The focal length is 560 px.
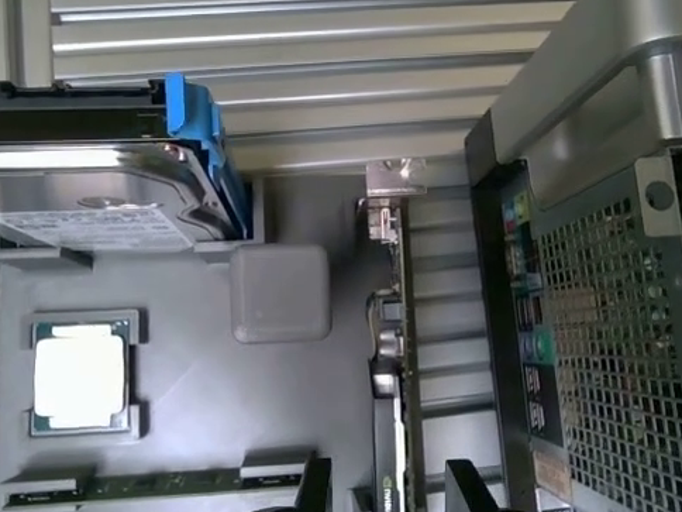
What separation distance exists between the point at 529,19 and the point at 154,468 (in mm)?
336

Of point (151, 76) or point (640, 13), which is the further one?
point (151, 76)

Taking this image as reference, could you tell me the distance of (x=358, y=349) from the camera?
0.298 m

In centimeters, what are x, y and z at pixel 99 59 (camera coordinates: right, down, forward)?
(-13.8, -11.2, 31.9)

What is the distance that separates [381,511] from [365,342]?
100 millimetres

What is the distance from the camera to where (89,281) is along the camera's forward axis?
0.959ft

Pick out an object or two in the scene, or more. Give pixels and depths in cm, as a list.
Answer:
- case (631, 347): 19.0 cm
- gray tray (181, 388): 28.8 cm

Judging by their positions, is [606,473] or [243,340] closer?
[243,340]

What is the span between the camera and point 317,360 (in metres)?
0.296

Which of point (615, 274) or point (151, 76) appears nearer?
point (615, 274)

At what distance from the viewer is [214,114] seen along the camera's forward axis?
0.159 m

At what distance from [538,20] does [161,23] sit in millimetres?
227

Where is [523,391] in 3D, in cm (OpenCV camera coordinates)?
(9.6, 7.1, 28.8)

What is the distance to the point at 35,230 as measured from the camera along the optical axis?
8.94 inches

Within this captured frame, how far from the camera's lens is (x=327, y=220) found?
0.307m

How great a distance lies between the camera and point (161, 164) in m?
0.163

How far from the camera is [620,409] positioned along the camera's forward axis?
0.656 ft

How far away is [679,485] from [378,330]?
0.116 meters
